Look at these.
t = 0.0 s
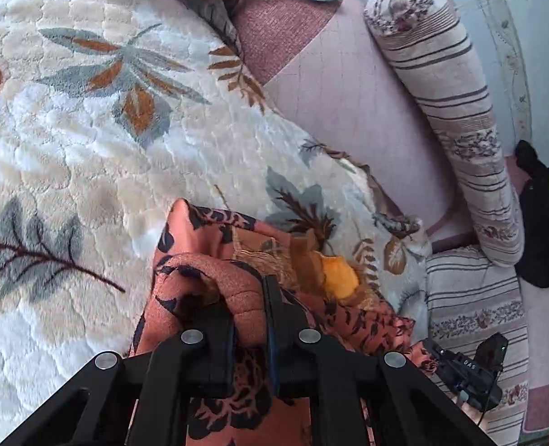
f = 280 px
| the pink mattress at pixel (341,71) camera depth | 14.5 in |
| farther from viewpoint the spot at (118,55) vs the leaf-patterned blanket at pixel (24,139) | the spot at (118,55) |
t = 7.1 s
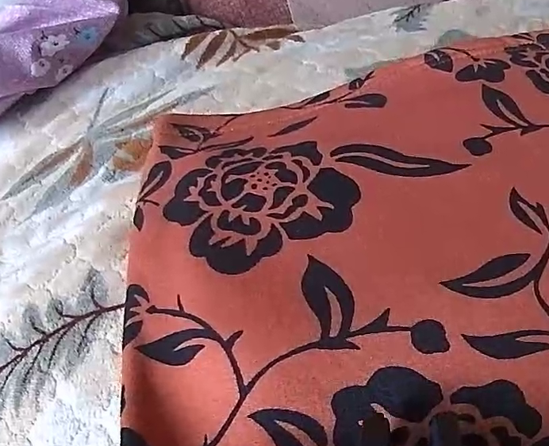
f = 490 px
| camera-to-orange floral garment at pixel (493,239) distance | 6.0 in |
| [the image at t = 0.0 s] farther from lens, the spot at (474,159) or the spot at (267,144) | the spot at (474,159) |
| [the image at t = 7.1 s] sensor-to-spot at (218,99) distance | 14.2 in |
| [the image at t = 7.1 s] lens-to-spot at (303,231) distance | 6.9 in |
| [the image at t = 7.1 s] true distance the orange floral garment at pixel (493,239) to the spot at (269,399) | 3.6 in |
